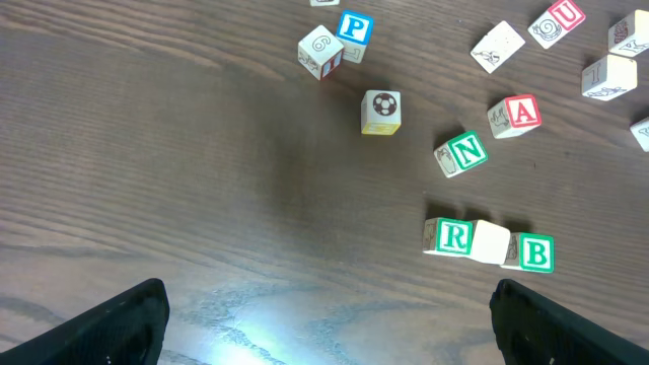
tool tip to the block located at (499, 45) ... 31 cm
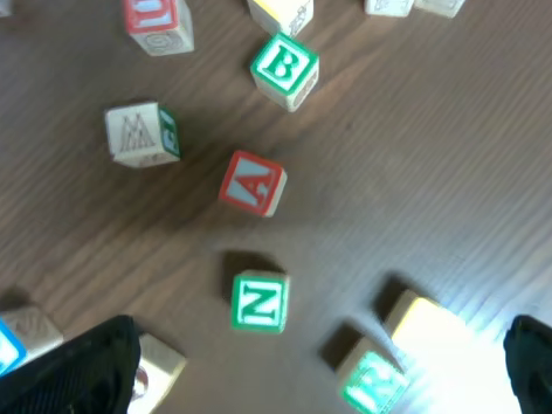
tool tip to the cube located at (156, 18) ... 21 cm
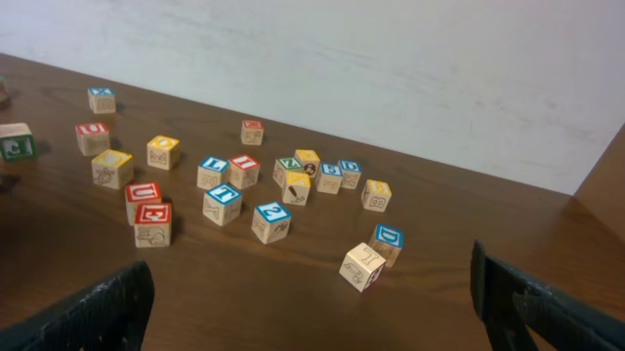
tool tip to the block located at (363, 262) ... 22 cm
